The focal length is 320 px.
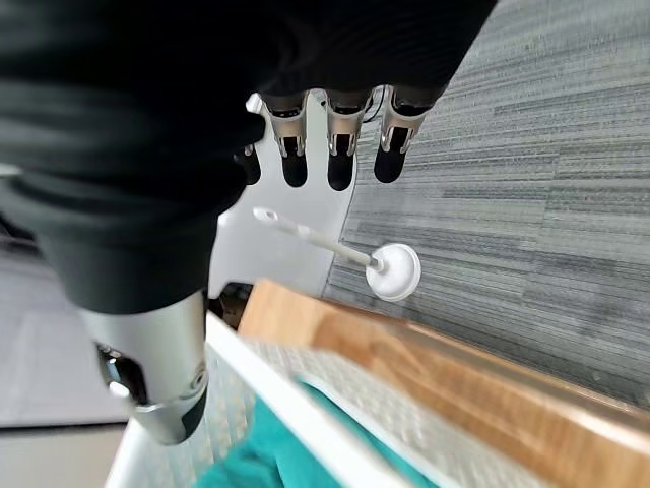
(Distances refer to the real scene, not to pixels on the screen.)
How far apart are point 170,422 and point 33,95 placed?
9.1 cm

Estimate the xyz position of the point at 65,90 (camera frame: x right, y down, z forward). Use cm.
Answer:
(-3.7, -2.6, 4.9)

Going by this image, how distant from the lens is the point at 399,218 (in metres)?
0.864

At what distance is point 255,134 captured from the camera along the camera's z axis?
73 mm

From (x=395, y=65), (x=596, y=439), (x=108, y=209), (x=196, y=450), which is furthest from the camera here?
(x=196, y=450)

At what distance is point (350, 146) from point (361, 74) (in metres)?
0.079

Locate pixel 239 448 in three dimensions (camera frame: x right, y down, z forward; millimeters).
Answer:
(-54, 145, 246)

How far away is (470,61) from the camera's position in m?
0.816

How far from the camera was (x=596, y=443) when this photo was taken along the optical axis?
14.6cm

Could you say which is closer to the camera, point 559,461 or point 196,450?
point 559,461

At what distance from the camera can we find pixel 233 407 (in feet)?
0.799

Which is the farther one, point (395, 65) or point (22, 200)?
point (395, 65)

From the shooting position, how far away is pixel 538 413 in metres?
0.166

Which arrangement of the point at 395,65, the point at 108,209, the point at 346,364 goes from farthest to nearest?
the point at 346,364, the point at 395,65, the point at 108,209

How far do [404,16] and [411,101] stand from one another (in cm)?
5.0

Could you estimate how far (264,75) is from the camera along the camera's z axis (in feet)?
0.219

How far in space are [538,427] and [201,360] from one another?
17.4 centimetres

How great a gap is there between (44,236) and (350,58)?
8.2 cm

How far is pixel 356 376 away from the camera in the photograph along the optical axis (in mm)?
299

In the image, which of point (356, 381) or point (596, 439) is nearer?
point (596, 439)

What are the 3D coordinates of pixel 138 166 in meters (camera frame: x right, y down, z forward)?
(-0.030, -0.016, 0.057)

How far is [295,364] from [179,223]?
17.2 cm

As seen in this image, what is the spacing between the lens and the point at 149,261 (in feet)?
0.231
